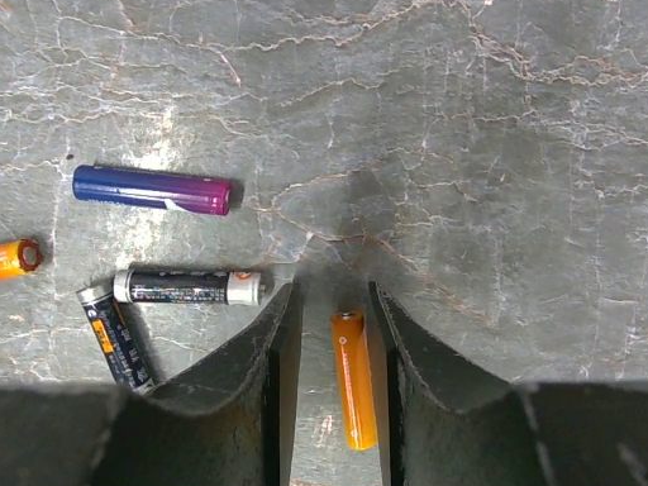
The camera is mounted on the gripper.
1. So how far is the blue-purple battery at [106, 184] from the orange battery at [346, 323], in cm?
7.9 cm
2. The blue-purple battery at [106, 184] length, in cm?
4.3 cm
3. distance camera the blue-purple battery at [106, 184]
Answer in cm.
13.7 cm
